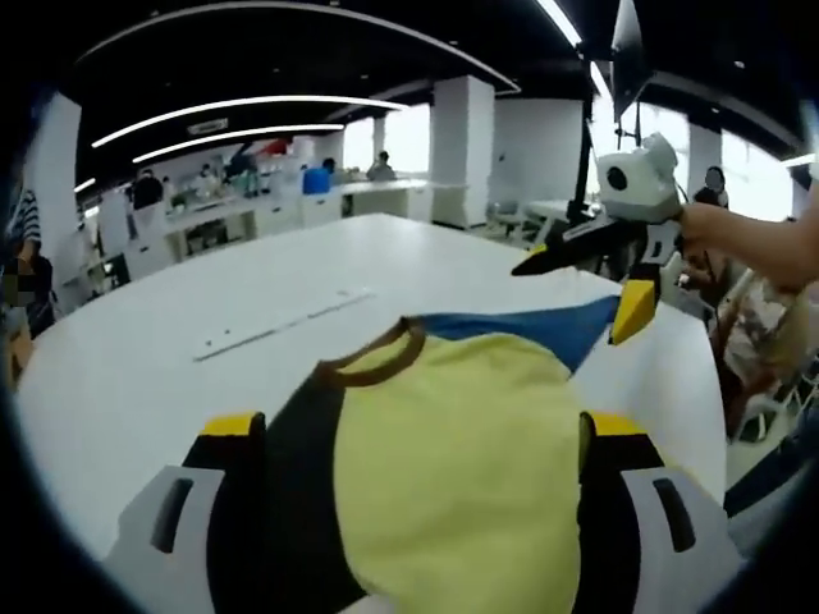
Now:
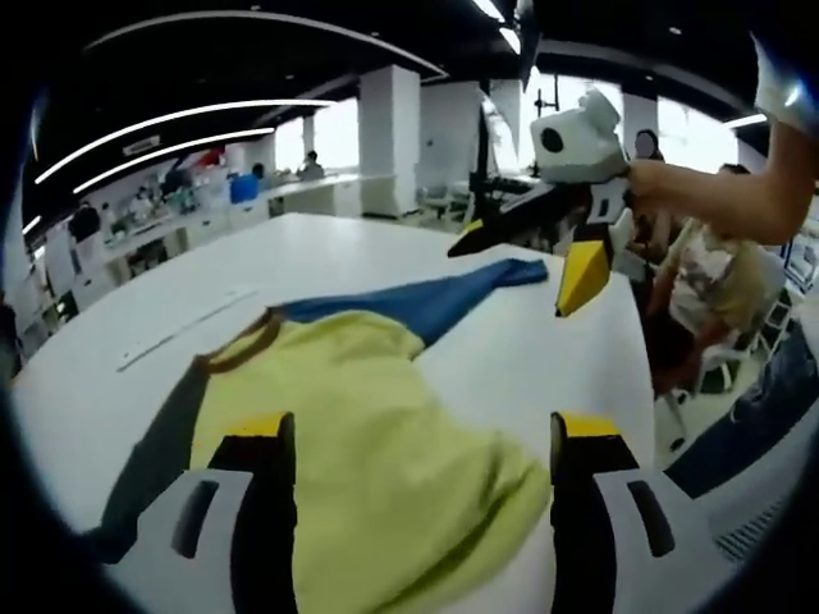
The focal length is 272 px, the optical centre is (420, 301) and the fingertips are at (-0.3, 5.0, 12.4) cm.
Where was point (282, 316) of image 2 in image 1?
[422, 329]
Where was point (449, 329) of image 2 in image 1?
[583, 359]
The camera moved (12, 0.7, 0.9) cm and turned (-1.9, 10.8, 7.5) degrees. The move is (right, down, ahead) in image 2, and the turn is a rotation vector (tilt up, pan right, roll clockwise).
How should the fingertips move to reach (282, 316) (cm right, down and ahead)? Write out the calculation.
Same point in image 1: (422, 329)
Lens distortion: too large to triangulate
Depth ≈ 31.6 cm
Right of the camera ≈ -17.8 cm
Down from the camera ≈ 2.0 cm
Offset = (right, down, depth) - fingertips = (-17.8, 2.0, 31.6) - (-0.3, 5.0, 12.4) = (-17.5, -3.0, 19.2) cm
Would closing now pinch that exact spot? no
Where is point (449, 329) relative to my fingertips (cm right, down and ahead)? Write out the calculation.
Same point in image 1: (583, 359)
Lens distortion: too large to triangulate
Depth ≈ 31.1 cm
Right of the camera = (x - centre x) × depth / focal length = (449 - 420) × 31.1 / 272 = 3.3 cm
Down from the camera = (y - centre y) × depth / focal length = (329 - 301) × 31.1 / 272 = 3.2 cm
Offset = (right, down, depth) - fingertips = (3.3, 3.2, 31.1) - (-0.3, 5.0, 12.4) = (3.6, -1.8, 18.7) cm
Would closing now pinch that exact spot? no
